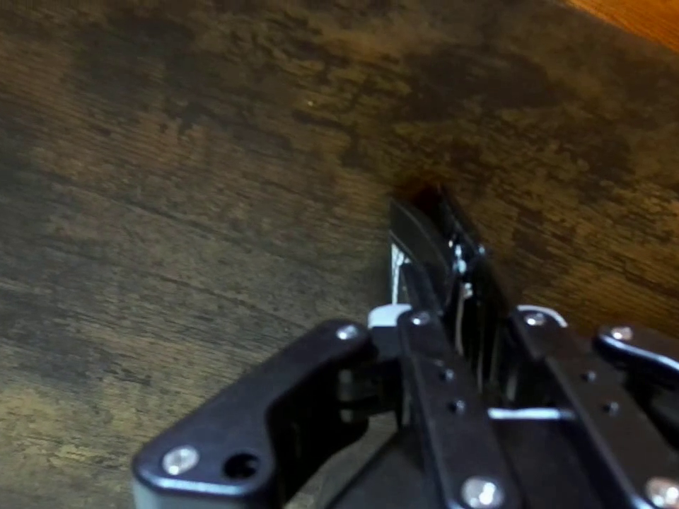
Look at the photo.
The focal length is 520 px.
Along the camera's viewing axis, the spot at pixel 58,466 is 10.0 in out.
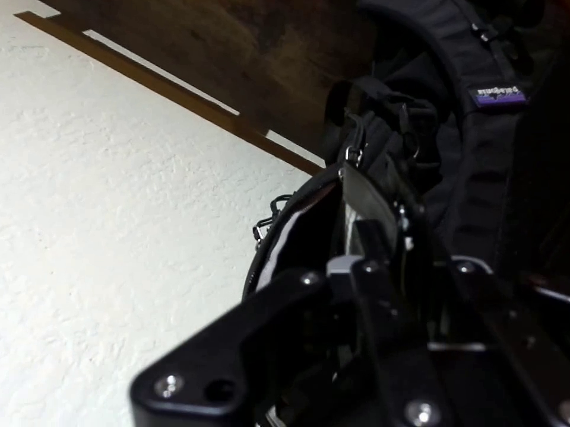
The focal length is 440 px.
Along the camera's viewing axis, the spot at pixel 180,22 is 19.8 in out.
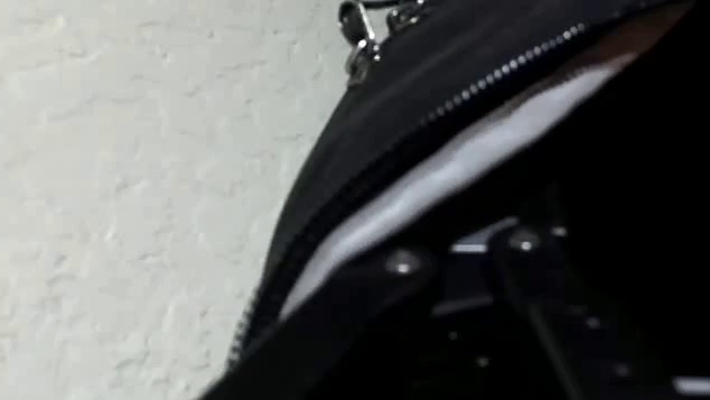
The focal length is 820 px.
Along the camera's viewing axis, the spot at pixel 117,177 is 7.9 in out.
